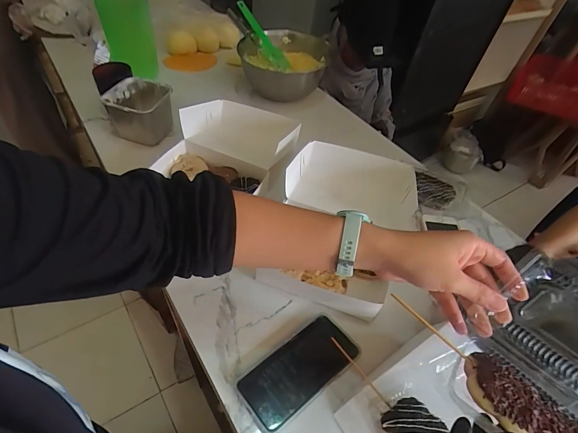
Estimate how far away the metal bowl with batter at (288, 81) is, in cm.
86.2
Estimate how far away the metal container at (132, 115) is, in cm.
71.9
